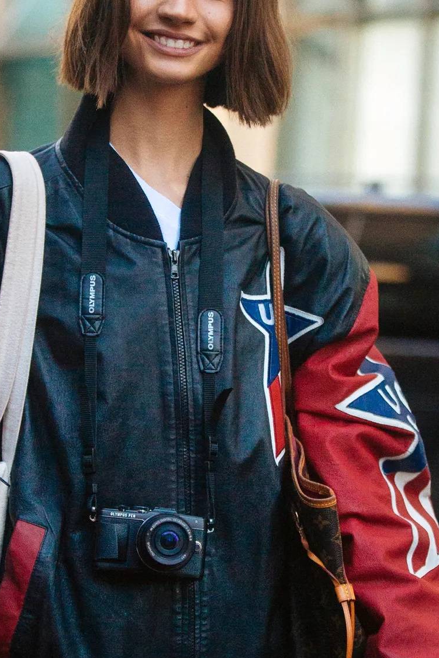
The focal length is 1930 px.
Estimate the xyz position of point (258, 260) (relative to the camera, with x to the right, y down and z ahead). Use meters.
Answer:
(0.05, -0.09, 2.45)

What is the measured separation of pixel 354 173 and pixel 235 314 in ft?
49.2

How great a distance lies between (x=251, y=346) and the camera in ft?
7.88

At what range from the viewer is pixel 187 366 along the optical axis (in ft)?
7.61

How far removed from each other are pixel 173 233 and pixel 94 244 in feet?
0.41

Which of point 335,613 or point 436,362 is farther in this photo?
point 436,362

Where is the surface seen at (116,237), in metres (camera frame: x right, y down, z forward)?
(-0.13, -0.11, 2.35)

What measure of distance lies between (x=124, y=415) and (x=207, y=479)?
0.42 ft

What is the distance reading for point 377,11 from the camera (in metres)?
17.2

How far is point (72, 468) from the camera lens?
7.50 feet

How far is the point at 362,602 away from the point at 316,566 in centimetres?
8

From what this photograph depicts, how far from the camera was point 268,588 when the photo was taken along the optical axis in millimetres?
2362

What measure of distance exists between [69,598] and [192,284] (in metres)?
0.41

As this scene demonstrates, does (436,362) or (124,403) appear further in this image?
(436,362)

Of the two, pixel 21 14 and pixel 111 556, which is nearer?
pixel 111 556

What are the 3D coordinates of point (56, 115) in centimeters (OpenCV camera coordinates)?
(-174, -227, 2056)

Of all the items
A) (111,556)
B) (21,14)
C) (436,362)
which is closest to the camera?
(111,556)

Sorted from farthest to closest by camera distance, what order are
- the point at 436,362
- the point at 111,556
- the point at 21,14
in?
1. the point at 21,14
2. the point at 436,362
3. the point at 111,556

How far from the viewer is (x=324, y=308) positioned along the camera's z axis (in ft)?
8.12

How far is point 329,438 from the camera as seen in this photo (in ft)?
7.92

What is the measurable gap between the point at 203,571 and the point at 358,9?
15.5 metres

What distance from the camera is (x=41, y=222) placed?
2319 mm

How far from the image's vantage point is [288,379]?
244 centimetres
